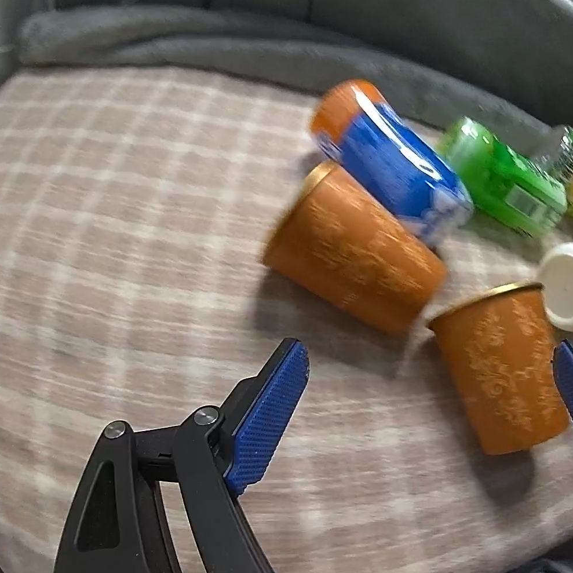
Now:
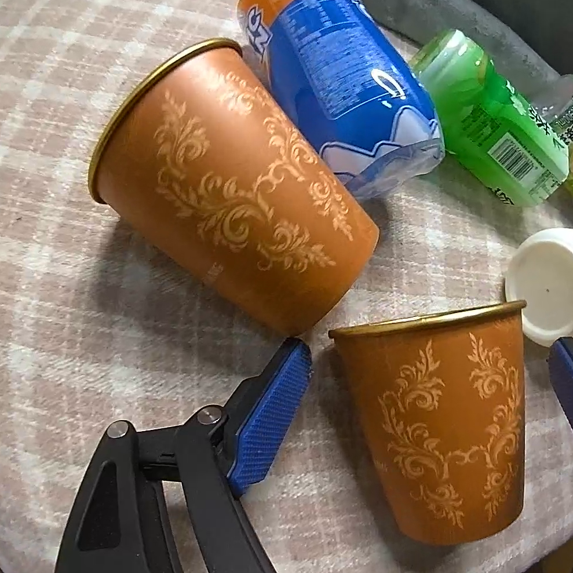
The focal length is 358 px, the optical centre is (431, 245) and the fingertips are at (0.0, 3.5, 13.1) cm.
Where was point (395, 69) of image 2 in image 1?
[430, 162]
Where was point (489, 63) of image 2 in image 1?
[494, 138]
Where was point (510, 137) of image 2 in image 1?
[518, 188]
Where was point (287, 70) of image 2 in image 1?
[358, 172]
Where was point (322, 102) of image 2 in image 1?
[385, 192]
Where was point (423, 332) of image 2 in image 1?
[486, 301]
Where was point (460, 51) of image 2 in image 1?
[472, 135]
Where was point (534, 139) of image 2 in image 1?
[536, 186]
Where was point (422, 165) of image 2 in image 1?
[460, 220]
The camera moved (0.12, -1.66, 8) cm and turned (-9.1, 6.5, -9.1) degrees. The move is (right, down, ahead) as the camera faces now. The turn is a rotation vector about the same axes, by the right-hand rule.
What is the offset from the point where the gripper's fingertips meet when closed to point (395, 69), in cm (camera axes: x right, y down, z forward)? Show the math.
Match in image 1: (430, 162)
Lens distortion: too large to triangulate
Depth ≈ 12.6 cm
Right of the camera ≈ -1.4 cm
Down from the camera ≈ -6.8 cm
From the fingertips = (right, down, depth) − fingertips = (-1.4, -6.8, 12.6) − (0.0, 3.5, 13.1) = (-1.4, -10.3, -0.5) cm
Would closing now pinch that exact spot? no
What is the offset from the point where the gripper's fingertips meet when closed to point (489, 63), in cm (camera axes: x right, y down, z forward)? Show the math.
Match in image 1: (494, 138)
Lens distortion: too large to triangulate
Depth ≈ 18.2 cm
Right of the camera ≈ 3.3 cm
Down from the camera ≈ -10.3 cm
From the fingertips = (right, down, depth) − fingertips = (3.3, -10.3, 18.2) − (0.0, 3.5, 13.1) = (3.3, -13.8, 5.1) cm
Would closing now pinch that exact spot? no
